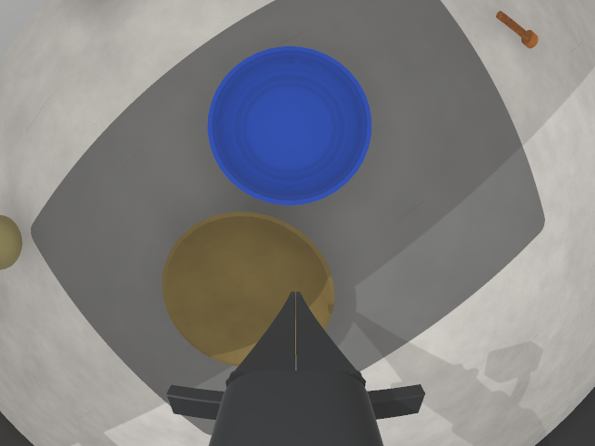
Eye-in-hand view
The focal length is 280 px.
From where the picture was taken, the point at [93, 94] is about 7.2 inches away.
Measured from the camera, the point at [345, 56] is 7.4 inches away.
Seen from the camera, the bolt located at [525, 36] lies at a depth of 6.7 inches.
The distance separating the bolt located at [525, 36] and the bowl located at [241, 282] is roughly 14.1 inches.
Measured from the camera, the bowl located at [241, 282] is 8.5 inches away.
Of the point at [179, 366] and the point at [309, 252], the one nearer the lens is the point at [309, 252].
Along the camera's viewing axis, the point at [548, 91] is 7.6 inches out.
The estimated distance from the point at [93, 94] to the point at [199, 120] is 4.3 inches.
